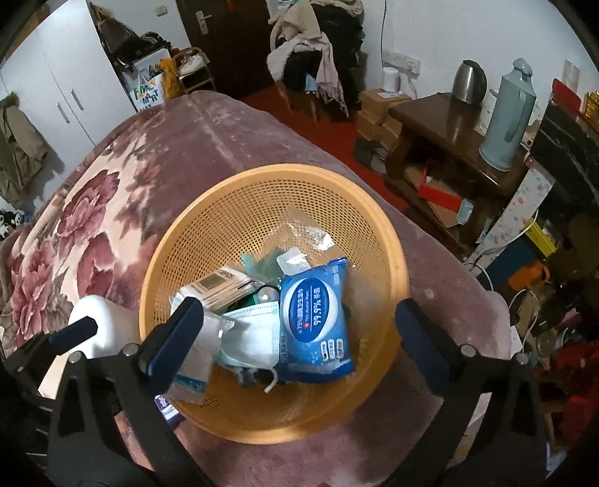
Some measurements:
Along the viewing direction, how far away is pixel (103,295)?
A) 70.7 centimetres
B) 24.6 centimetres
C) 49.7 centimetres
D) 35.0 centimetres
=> D) 35.0 centimetres
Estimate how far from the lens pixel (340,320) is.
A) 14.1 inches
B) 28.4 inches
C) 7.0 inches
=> C) 7.0 inches
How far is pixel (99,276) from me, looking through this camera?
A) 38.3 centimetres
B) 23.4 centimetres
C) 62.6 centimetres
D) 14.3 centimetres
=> A) 38.3 centimetres
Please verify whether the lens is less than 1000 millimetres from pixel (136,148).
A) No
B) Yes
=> B) Yes
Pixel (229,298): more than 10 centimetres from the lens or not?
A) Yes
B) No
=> A) Yes
